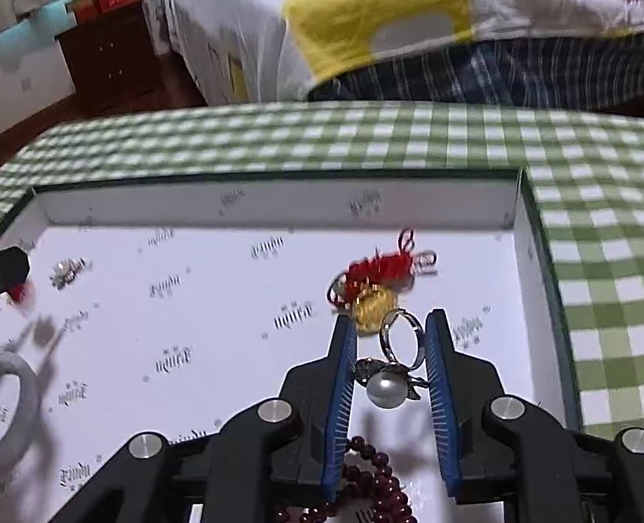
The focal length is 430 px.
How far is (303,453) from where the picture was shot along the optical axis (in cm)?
7.4

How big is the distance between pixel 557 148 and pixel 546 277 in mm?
179

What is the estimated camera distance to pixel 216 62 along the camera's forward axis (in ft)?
2.375

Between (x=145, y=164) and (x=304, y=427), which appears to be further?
(x=145, y=164)

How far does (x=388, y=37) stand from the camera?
1.316 feet

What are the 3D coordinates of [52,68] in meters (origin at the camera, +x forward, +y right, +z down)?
(1.884, -1.559, -1.001)

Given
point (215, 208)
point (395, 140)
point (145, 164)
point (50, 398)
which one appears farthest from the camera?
point (145, 164)

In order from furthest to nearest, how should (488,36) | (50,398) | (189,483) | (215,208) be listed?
(488,36)
(215,208)
(50,398)
(189,483)

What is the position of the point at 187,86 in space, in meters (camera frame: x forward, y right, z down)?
(1.856, -0.660, -0.801)

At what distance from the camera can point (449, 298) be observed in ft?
0.587

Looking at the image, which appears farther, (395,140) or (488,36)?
(488,36)

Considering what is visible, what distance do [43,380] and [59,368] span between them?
1.2 centimetres

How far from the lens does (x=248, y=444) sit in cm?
7.3

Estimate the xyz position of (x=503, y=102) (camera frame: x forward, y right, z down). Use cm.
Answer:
(46.2, 21.6, -19.1)

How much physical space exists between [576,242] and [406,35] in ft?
1.041

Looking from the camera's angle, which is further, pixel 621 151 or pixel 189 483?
pixel 621 151

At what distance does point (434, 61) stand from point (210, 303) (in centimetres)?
37.5

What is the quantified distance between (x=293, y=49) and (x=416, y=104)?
5.01 inches

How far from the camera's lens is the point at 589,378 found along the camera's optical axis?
0.140m

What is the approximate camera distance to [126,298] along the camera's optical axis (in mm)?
216

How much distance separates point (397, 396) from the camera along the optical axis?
0.401 feet

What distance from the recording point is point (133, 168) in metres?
0.356

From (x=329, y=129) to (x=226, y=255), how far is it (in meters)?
0.163
